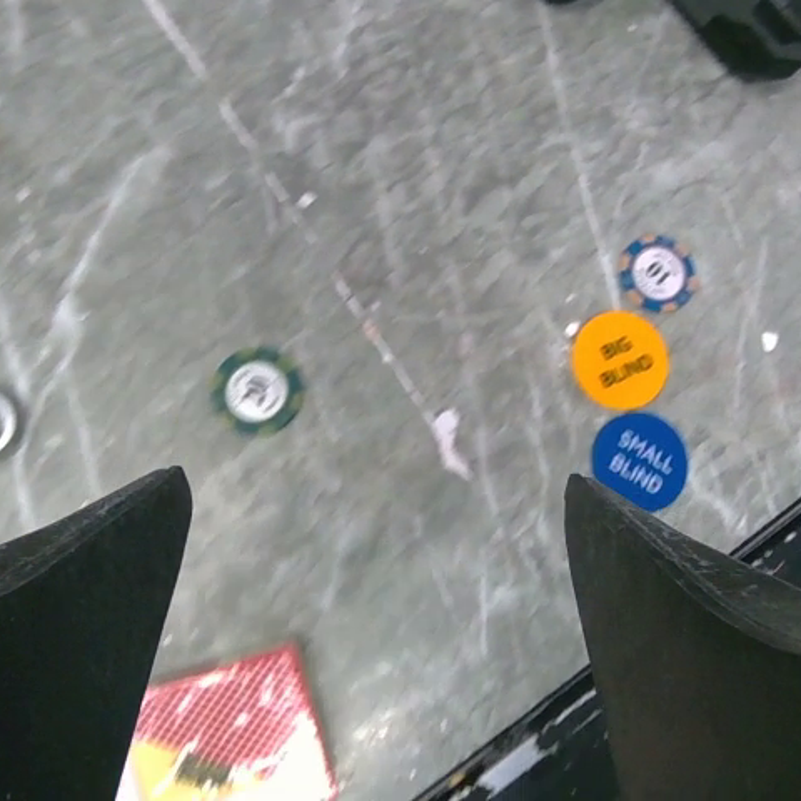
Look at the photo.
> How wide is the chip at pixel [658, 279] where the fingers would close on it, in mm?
about 40 mm
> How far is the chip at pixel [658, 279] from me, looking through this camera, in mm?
about 361 mm
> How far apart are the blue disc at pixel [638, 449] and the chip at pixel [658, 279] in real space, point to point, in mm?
about 87 mm
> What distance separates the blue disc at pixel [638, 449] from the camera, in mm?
about 347 mm
